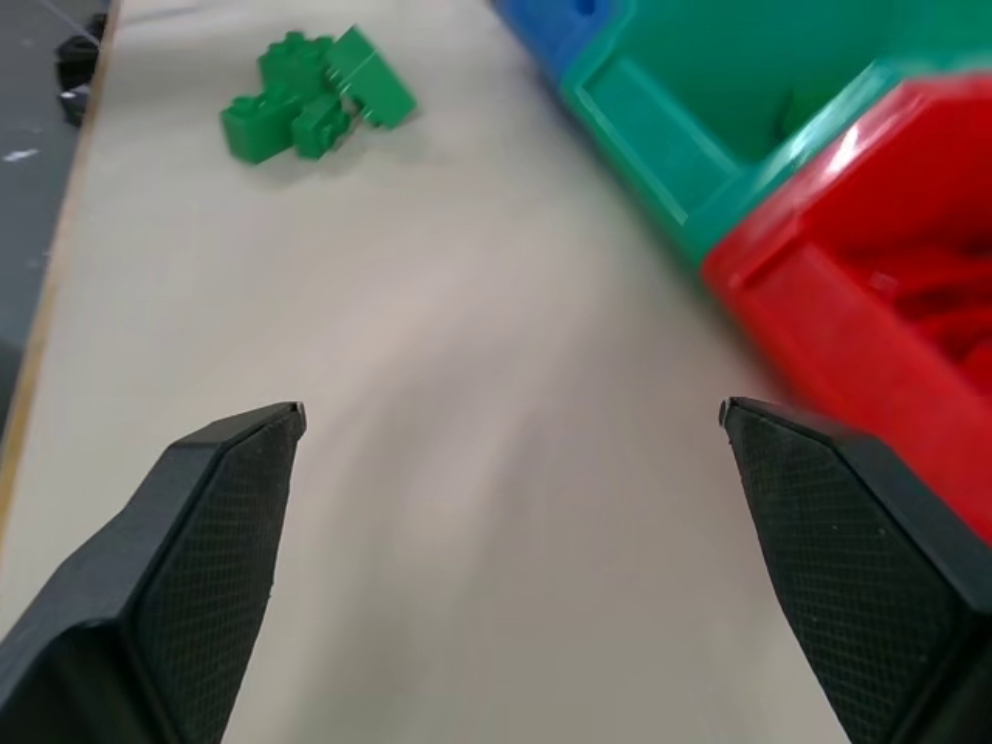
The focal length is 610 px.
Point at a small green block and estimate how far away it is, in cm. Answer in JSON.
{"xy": [363, 76], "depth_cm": 26.3}
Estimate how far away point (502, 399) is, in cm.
18.0
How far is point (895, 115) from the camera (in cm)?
15.1
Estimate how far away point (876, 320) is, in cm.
14.7
